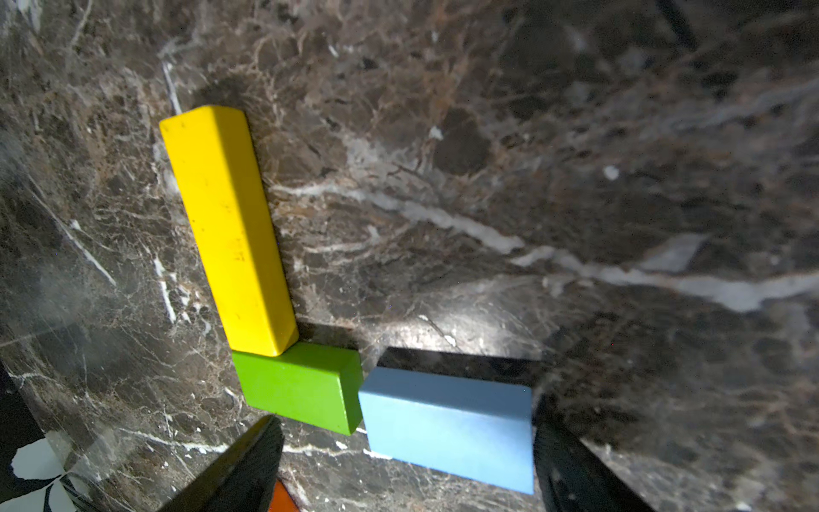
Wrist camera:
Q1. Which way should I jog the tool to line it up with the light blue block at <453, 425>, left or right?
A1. Right.

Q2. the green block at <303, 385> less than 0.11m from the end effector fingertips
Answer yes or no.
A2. Yes.

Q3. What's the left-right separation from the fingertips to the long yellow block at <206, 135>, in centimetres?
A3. Left 6.8cm.

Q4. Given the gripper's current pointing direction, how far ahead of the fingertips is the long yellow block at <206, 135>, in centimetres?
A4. 4.0cm.

